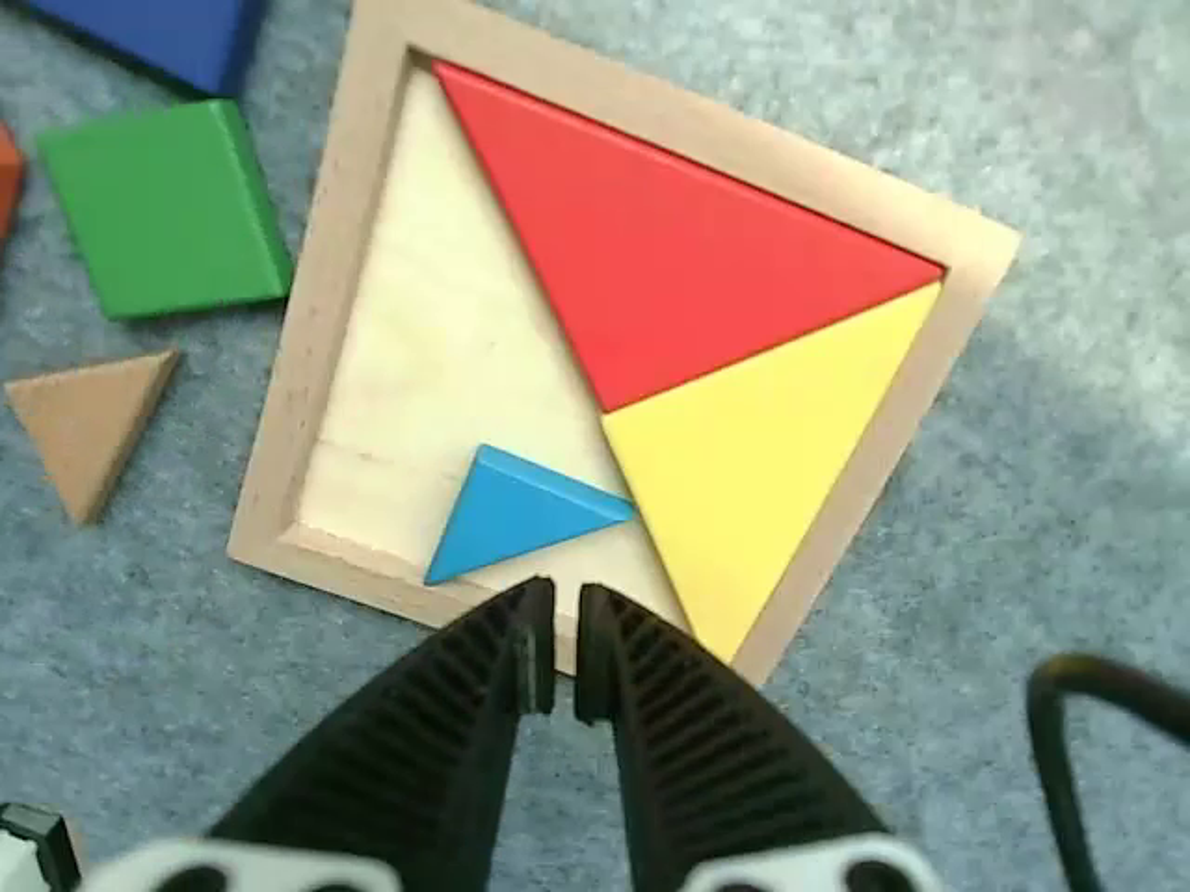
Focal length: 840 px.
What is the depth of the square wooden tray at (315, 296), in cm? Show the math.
Physical span ≈ 12.1 cm
Opposite edges: (299, 263), (894, 464)
Span in the image = √((894 - 299)² + (464 - 263)²) = 628 px
Distance from the camera = focal length × physical span / span in the image = 840 × 12.1 / 628 = 16.2 cm
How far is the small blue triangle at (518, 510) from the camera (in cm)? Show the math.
Physical span ≈ 2.2 cm
Opposite edges: (499, 451), (531, 550)
Span in the image = √((531 - 499)² + (550 - 451)²) = 104 px
Distance from the camera = focal length × physical span / span in the image = 840 × 2.2 / 104 = 17.8 cm
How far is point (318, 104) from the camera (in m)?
0.15
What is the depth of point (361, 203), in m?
0.15
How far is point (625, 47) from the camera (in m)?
0.15
